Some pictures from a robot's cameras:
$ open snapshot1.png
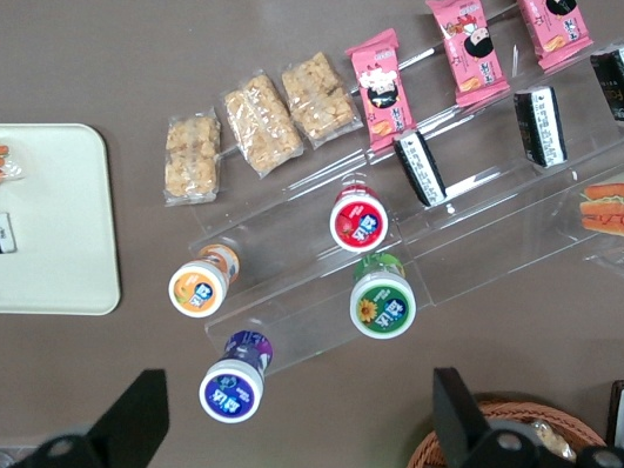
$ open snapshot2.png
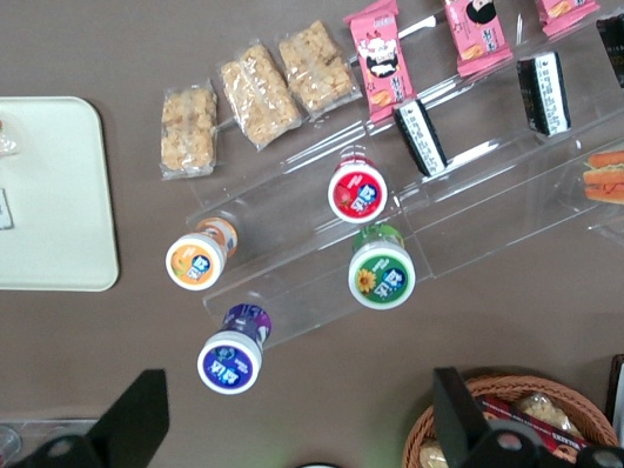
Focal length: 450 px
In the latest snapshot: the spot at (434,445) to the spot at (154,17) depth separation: 9.0 centimeters.
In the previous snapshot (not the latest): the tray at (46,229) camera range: 64.3 centimeters.
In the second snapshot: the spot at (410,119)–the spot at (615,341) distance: 45.6 centimeters.
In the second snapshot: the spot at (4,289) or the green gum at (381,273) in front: The green gum at (381,273).
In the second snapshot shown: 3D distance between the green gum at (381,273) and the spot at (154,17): 43.0 centimeters.
